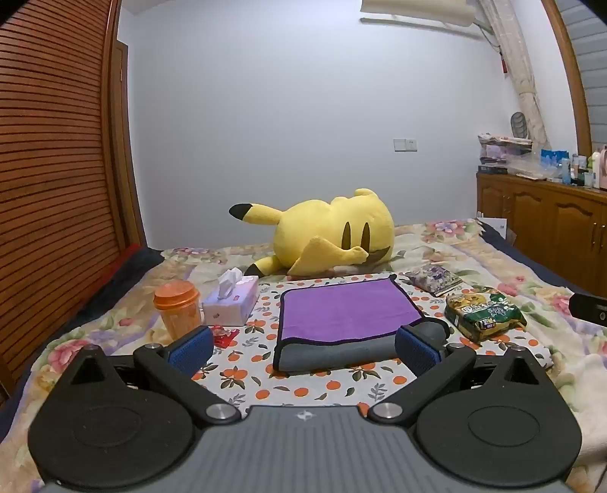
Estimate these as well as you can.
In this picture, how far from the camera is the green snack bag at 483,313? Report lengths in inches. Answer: 17.8 inches
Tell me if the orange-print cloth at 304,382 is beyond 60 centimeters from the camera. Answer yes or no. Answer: no
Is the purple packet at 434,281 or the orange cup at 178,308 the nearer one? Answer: the orange cup
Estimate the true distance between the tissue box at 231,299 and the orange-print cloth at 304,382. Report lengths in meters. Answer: 0.259 meters
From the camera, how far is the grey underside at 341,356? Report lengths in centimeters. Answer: 43.4 centimeters
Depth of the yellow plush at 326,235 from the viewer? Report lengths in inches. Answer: 33.3 inches
